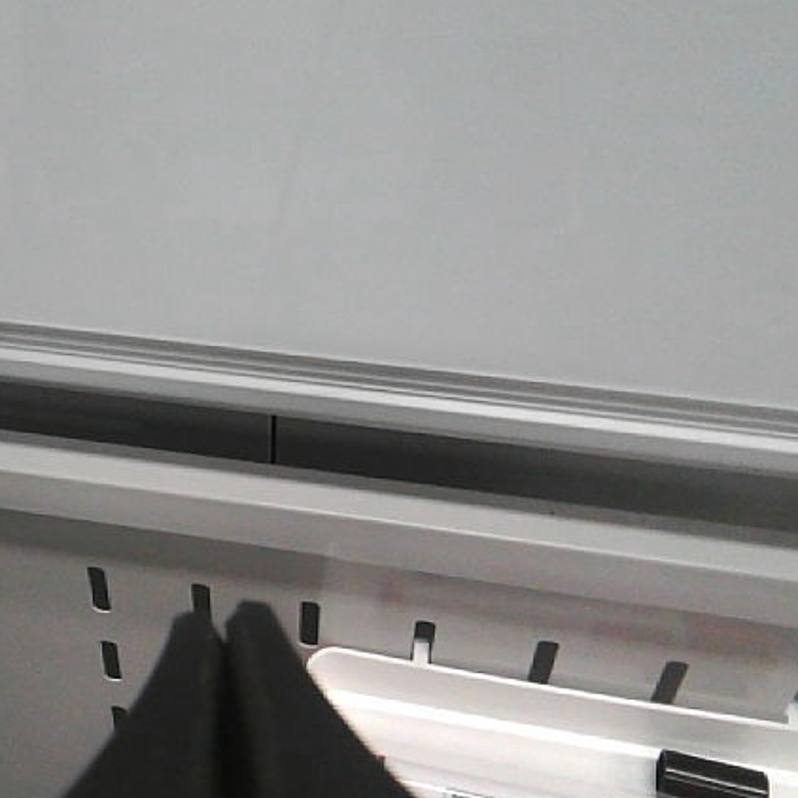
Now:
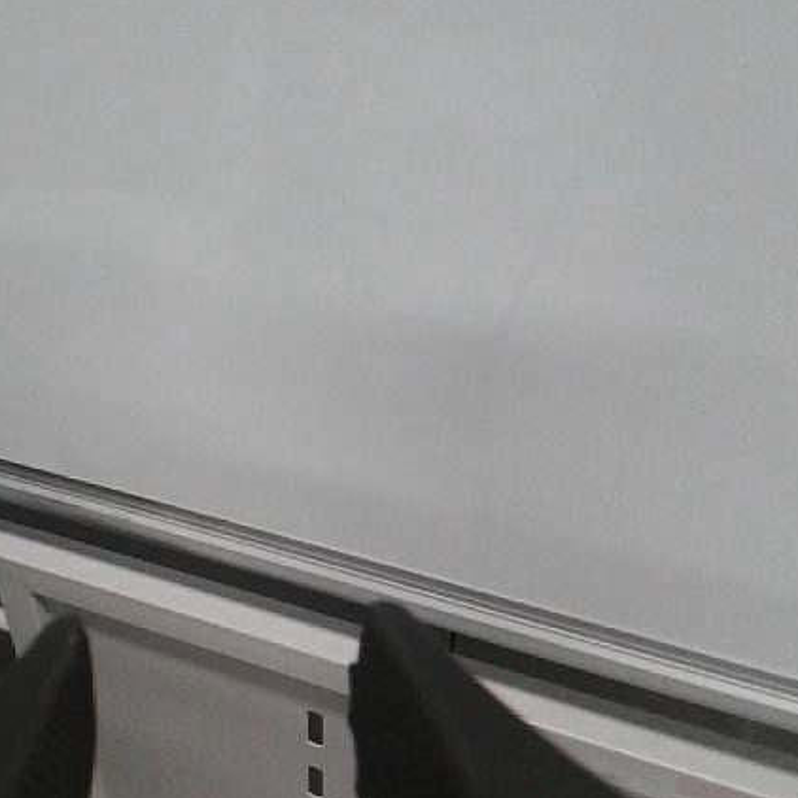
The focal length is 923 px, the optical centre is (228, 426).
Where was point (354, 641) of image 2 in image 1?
[123, 456]
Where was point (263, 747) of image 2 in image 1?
[48, 627]
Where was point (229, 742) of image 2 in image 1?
[9, 629]
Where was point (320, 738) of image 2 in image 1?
[107, 601]
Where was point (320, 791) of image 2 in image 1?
[119, 669]
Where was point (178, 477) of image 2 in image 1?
out of view
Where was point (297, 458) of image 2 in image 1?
[16, 209]
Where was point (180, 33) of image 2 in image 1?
out of view
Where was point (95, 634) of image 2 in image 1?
out of view
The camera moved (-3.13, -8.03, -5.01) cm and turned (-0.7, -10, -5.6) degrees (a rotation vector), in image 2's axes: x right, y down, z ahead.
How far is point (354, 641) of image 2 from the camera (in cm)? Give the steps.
In image 1: (123, 456)
Lens distortion: small
Corrected for the turn = (123, 456) rotated by (0.7, 10, 5.6) degrees = (283, 442)
Parallax in y = 442 - 641 = -199 px
Pixels from centre = 442 - 426 = 16 px
Depth = (focal length * move down - pixels from centre * move ahead) / parallax = (923 * (-8.03) - 16 * (-5.01)) / (-199) = (-7411.69 - (-80.16)) / (-199) = -7331.53 / (-199) = 36.8 cm
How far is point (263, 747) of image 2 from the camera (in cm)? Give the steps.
In image 1: (48, 627)
Lens distortion: small
Corrected for the turn = (48, 627) rotated by (0.7, 10, 5.6) degrees = (194, 601)
Parallax in y = 601 - 747 = -146 px
Pixels from centre = 601 - 426 = 175 px
Depth = (focal length * move down - pixels from centre * move ahead) / parallax = (923 * (-8.03) - 175 * (-5.01)) / (-146) = (-7411.69 - (-876.75)) / (-146) = -6534.94 / (-146) = 44.8 cm
